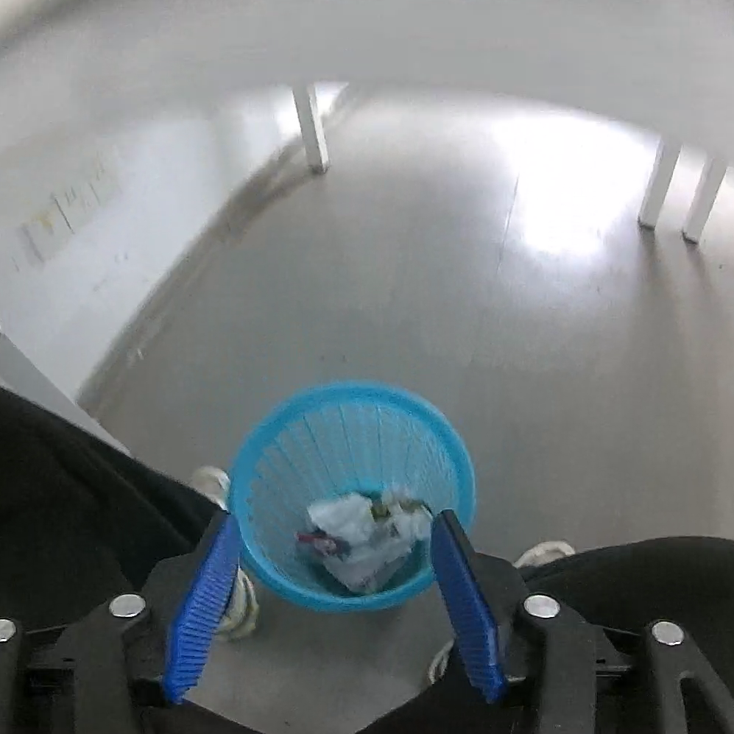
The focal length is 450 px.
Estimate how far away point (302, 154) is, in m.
1.33
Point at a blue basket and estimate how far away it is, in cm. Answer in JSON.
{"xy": [339, 438], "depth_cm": 61.0}
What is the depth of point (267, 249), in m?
1.09
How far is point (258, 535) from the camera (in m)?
0.52
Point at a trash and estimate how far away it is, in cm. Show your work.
Position in the image: (359, 537)
Endpoints: (326, 568), (399, 489)
Size in the image = sqrt((399 - 326)^2 + (568 - 489)^2) = 108 px
Real size: about 15.7 cm
Distance from the camera = focal length * real size / size in the image = 450 * 15.7 / 108 = 65.4 cm
